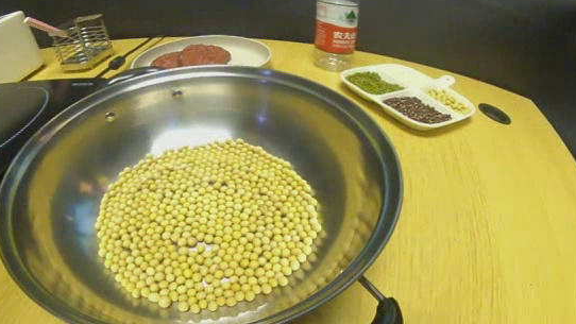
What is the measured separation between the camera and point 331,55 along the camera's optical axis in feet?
1.62

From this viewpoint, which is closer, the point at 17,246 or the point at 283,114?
the point at 17,246

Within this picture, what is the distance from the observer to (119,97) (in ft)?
0.88

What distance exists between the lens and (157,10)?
23.82 inches

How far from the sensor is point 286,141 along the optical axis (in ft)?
0.93

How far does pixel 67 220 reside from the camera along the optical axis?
0.655 feet

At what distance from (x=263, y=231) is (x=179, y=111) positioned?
147 millimetres

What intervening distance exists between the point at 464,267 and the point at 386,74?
0.34m

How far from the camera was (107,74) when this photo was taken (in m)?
0.46

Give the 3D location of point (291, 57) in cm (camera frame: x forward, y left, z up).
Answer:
(55.5, -1.6, 19.9)

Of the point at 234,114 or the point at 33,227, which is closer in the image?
the point at 33,227

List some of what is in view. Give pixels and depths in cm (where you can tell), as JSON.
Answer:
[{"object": "round pale wooden table", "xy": [497, 285]}, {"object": "wide shiny steel pot", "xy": [200, 200], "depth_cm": 24.3}]

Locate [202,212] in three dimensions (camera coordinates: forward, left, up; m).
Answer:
(0.234, 0.060, -0.041)

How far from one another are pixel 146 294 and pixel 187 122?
0.577ft

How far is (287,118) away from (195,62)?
0.813 feet

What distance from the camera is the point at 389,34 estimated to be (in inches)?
22.34

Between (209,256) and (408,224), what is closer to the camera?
(209,256)

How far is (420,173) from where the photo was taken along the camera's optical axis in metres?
0.32
